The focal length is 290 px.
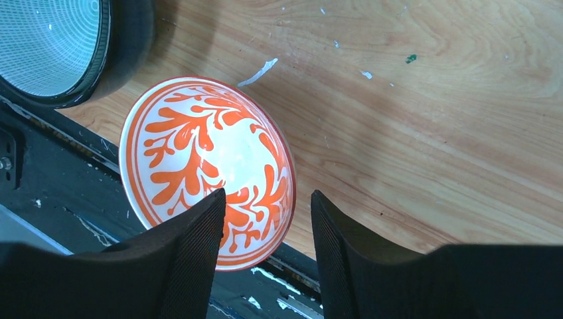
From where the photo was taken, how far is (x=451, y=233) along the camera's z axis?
181mm

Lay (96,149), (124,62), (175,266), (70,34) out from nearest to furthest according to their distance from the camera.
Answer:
(175,266) → (124,62) → (70,34) → (96,149)

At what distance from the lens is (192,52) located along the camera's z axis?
0.206 meters

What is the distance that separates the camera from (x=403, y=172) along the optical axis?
0.593 ft

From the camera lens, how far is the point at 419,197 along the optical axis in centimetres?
18.2

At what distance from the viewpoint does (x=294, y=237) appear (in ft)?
0.720

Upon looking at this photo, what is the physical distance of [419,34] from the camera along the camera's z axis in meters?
0.158

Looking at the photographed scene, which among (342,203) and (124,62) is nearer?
(124,62)

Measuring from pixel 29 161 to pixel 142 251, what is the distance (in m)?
0.327

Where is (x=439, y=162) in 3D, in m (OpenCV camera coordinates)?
(0.098, 0.003, 0.172)

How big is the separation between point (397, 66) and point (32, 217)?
0.403 meters

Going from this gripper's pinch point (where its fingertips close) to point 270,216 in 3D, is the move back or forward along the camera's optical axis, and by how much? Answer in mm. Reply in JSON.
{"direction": "forward", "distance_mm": 34}

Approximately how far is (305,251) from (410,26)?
16.7 centimetres

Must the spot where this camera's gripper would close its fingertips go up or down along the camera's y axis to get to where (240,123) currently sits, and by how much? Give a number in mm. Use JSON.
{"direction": "up", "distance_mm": 42}

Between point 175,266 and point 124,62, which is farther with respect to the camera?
point 124,62

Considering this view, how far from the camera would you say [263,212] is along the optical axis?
191mm

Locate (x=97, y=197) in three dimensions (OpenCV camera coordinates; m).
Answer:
(-0.180, 0.039, 0.282)

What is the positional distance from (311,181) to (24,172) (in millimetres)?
315

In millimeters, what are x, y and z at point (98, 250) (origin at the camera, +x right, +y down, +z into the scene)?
(-190, 97, 298)

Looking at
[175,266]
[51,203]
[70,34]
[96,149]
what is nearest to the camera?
[175,266]

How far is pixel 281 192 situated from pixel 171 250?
0.347 feet

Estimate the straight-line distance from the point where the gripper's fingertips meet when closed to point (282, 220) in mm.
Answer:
26

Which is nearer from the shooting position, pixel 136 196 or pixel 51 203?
pixel 136 196

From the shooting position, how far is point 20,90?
0.172 meters

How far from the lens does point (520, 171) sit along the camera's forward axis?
16.0 centimetres

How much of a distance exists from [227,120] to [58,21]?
13.6cm

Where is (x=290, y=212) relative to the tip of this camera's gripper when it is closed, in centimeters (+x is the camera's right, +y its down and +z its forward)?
(1.2, 1.0, 0.4)
